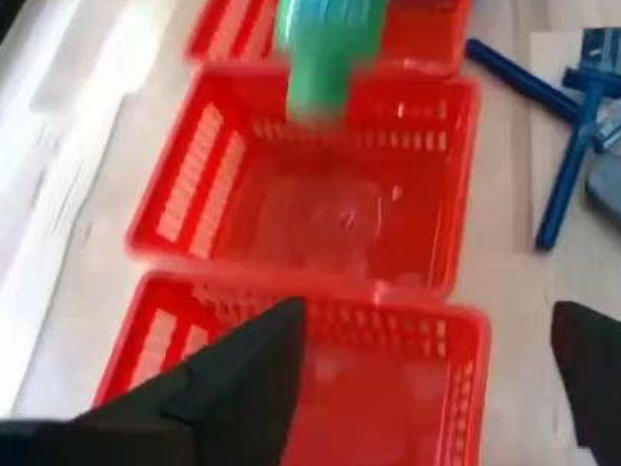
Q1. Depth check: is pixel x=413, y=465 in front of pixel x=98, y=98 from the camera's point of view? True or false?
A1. True

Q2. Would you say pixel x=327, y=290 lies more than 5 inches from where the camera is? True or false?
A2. True

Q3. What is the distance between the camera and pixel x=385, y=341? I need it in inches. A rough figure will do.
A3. 10 inches

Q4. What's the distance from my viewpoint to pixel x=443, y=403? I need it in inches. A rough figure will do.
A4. 9 inches

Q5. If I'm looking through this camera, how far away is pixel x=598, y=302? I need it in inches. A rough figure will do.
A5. 10 inches

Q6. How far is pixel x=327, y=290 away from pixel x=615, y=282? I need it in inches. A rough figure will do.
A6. 6 inches

